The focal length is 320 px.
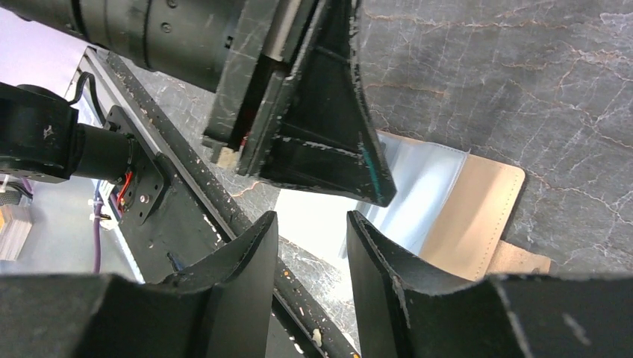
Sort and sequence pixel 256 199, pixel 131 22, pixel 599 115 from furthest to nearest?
pixel 256 199 > pixel 599 115 > pixel 131 22

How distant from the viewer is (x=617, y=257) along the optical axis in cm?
15.5

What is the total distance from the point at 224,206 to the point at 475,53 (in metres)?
0.252

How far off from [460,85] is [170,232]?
310mm

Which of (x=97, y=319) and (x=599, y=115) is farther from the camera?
(x=599, y=115)

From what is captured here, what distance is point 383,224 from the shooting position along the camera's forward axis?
0.704 feet

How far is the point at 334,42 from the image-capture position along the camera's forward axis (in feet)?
0.408

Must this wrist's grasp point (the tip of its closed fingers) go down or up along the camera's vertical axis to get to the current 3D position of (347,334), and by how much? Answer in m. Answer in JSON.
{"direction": "down", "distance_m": 0.092}

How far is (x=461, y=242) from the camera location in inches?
7.59

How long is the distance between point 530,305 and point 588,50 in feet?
0.685

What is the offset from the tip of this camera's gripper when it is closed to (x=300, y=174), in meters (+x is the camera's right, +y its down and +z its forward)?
(-0.006, -0.020, 0.009)

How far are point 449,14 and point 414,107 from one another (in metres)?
0.068

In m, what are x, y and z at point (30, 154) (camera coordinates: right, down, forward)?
(-0.271, -0.024, 0.304)

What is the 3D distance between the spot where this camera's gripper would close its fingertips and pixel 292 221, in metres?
0.117

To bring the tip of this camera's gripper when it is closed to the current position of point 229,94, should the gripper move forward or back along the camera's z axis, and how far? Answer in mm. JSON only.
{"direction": "back", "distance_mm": 30}

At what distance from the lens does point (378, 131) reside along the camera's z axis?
0.232 m

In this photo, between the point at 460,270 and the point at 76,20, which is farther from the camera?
the point at 460,270

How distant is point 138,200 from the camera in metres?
0.385

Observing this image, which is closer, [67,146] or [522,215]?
[522,215]

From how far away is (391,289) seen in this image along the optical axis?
0.202 ft

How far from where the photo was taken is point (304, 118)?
14.4cm

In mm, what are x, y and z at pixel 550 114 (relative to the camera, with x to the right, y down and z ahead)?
(132, -37, 179)

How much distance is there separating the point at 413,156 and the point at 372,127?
2.81 inches

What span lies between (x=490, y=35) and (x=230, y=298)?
0.728ft

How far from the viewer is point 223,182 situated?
1.049 ft

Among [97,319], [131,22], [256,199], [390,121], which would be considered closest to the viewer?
[97,319]

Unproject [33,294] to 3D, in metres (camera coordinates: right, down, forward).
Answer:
(-0.028, 0.011, 0.032)
